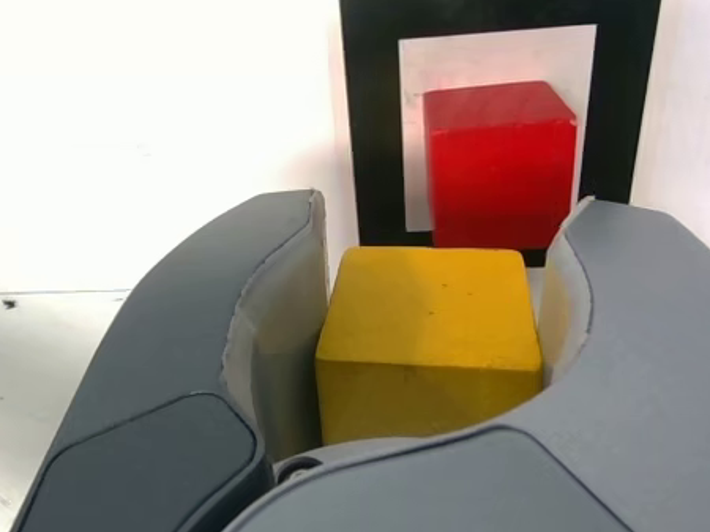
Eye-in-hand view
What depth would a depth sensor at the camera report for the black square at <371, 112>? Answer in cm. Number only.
21.0
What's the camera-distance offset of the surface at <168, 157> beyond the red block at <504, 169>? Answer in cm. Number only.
4.7
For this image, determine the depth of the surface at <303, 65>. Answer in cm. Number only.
20.3
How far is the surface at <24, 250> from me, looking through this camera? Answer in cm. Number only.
24.6
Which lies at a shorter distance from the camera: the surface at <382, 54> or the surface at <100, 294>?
surface at <382, 54>
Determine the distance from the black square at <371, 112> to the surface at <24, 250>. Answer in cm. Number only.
15.3
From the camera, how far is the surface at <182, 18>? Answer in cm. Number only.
19.6
